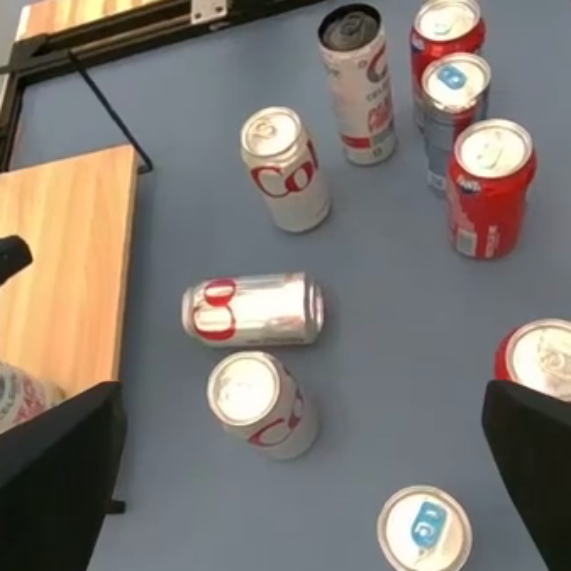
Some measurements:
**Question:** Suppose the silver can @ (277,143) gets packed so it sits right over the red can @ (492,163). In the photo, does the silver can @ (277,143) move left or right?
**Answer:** right

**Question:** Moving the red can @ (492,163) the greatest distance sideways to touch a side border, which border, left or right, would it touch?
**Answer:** left

